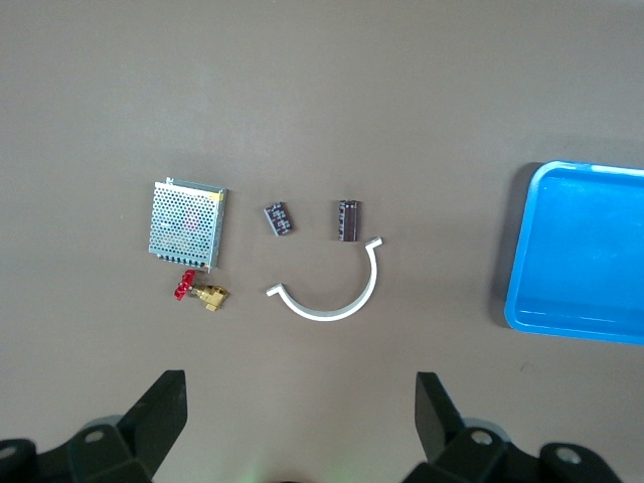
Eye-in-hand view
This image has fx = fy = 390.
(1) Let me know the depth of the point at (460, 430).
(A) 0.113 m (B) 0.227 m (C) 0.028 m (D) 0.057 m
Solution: A
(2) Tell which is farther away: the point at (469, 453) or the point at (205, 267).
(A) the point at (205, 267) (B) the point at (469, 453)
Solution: A
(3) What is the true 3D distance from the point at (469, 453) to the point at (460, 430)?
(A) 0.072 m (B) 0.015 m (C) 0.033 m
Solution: B
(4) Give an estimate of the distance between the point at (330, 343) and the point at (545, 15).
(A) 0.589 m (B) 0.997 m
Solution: A
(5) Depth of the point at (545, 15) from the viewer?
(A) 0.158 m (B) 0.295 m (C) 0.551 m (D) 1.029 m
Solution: C
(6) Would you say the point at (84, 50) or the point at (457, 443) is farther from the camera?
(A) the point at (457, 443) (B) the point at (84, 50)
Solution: B
